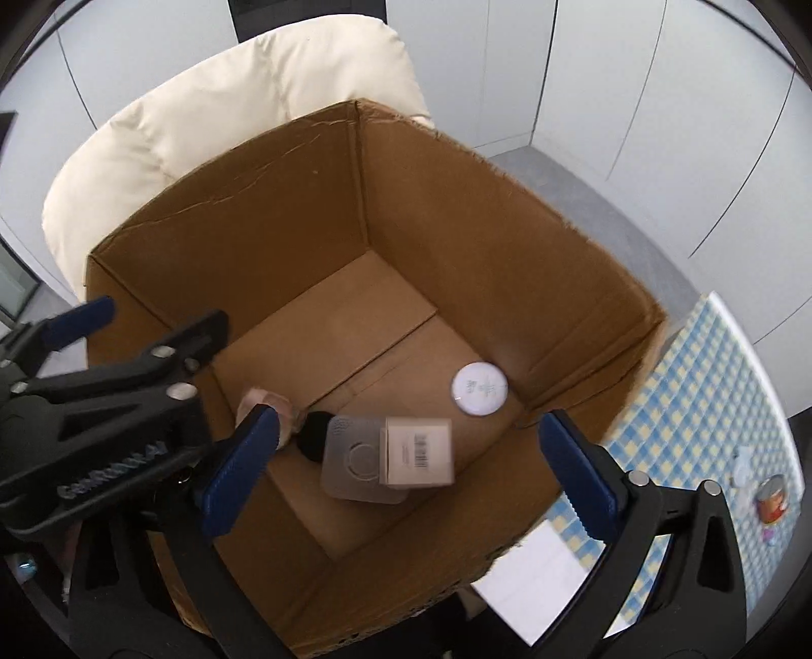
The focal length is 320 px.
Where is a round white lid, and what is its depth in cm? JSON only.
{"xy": [480, 389], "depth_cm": 31.1}
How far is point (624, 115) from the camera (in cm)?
75.8
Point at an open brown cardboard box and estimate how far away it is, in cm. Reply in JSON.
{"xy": [416, 168], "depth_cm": 23.6}
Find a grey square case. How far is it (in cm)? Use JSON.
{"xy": [350, 467], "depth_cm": 26.1}
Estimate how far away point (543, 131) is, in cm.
114.7
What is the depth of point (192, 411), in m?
0.064
